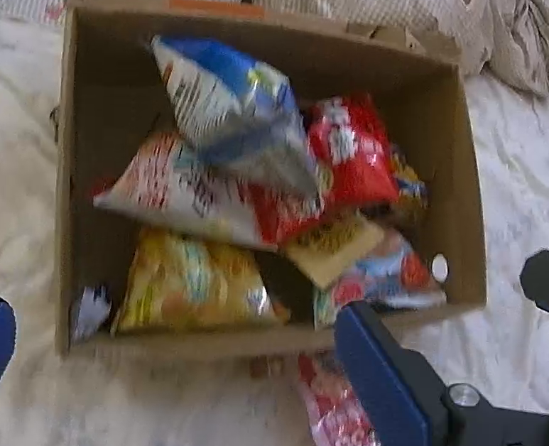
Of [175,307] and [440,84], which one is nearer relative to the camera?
[175,307]

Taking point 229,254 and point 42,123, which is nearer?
point 229,254

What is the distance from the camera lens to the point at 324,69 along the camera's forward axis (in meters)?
0.305

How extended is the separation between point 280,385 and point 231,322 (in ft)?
0.230

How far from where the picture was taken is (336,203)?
272mm

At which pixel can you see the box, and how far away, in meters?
(86, 128), 0.288 meters

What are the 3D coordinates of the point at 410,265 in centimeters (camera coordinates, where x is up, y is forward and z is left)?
(-3.2, 30.7, -9.9)

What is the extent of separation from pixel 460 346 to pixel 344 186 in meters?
0.201

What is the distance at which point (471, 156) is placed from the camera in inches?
11.95

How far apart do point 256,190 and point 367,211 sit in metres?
0.097

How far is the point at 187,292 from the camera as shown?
0.245 meters

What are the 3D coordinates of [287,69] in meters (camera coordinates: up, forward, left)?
(0.110, 0.303, -0.013)

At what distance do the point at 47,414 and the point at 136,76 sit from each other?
0.238m

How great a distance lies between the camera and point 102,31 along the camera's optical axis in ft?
0.719

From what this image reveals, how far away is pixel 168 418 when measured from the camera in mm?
255

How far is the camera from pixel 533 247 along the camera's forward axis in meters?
0.436

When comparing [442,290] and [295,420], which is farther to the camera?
[442,290]

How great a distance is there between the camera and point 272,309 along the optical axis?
0.272 metres
